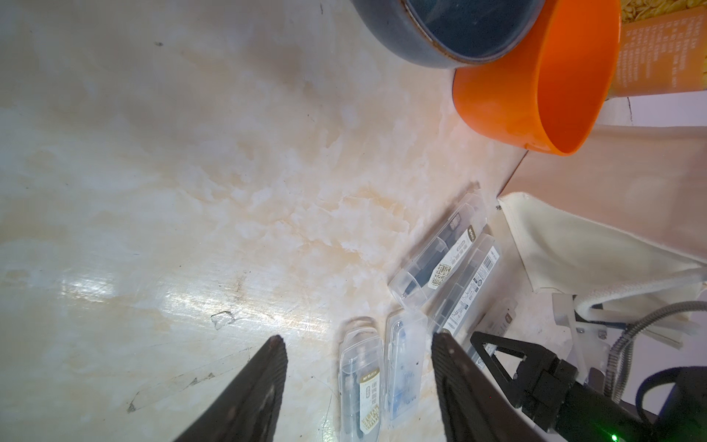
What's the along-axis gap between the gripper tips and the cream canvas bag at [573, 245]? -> Something like 6.5in.
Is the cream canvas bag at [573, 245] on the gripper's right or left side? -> Easy: right.
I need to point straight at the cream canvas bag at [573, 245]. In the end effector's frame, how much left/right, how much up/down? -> You'd move 9.4in right and 2.5in down.
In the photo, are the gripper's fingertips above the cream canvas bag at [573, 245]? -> No.
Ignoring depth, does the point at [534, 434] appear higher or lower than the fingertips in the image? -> The point at [534, 434] is lower in the image.
